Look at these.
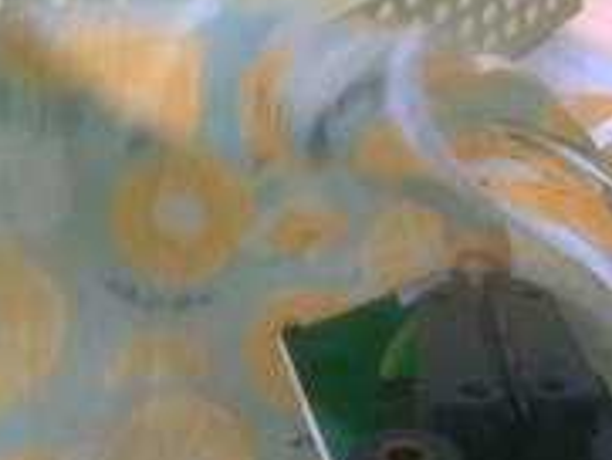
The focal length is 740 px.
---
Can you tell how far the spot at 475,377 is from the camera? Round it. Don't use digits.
Eight centimetres

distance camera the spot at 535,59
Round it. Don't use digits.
Thirty-seven centimetres

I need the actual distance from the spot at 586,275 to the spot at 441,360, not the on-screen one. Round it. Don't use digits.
Five centimetres

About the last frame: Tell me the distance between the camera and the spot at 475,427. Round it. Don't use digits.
Eight centimetres

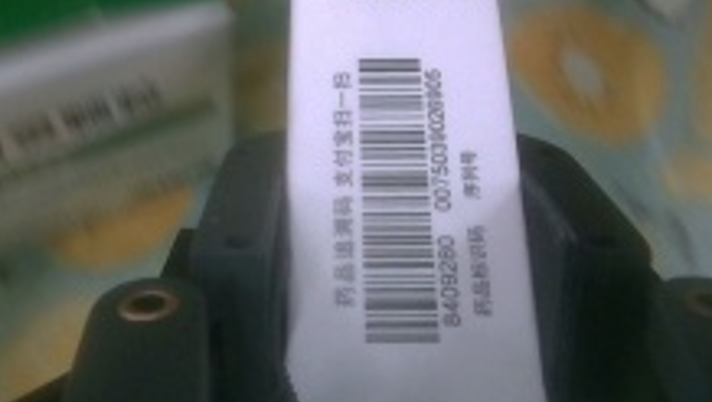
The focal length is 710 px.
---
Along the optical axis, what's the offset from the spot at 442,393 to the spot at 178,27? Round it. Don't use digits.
Four centimetres

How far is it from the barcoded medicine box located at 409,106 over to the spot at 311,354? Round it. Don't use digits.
Three centimetres

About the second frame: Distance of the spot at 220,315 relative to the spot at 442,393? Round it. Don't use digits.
Two centimetres

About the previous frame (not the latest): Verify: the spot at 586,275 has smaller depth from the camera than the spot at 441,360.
No

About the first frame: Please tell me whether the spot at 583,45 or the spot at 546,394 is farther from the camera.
The spot at 583,45

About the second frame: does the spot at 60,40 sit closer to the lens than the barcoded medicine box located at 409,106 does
No

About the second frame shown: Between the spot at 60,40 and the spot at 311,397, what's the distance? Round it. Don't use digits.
Seven centimetres

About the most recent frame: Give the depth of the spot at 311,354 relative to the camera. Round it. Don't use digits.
Seven centimetres

